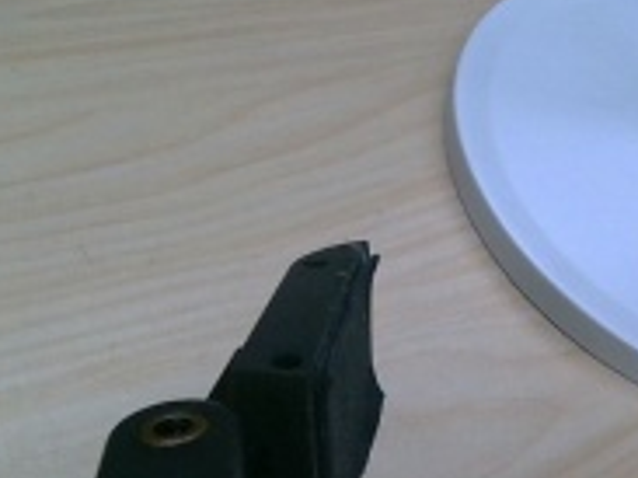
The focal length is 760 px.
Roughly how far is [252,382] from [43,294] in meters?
0.142

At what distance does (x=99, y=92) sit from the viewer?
255 mm

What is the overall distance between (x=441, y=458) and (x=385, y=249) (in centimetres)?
6.6

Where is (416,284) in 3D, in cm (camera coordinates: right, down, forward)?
(2.8, 1.3, 21.8)

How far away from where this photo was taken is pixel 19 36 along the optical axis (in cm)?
26.7

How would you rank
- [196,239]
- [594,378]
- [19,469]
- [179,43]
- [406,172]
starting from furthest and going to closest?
[179,43] → [406,172] → [196,239] → [594,378] → [19,469]

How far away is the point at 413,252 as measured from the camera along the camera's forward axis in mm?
225

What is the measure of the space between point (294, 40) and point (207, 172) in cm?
7.0

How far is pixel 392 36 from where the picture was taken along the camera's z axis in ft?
0.942

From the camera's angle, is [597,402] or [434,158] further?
[434,158]

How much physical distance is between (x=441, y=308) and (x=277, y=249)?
0.049 metres

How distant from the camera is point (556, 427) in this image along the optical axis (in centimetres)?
19.2

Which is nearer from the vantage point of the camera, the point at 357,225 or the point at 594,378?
the point at 594,378

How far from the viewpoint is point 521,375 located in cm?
20.1

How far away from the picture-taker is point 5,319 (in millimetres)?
203

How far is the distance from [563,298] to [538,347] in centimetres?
1.6

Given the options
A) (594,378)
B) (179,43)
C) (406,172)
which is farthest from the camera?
(179,43)

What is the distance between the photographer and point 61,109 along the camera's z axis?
249 mm

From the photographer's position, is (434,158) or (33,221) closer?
(33,221)

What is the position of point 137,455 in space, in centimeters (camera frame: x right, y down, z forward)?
(-1.6, 2.0, 7.3)

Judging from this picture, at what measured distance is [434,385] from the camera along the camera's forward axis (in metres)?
0.198

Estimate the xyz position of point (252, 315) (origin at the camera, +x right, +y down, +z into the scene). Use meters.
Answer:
(-0.017, 0.021, 0.208)
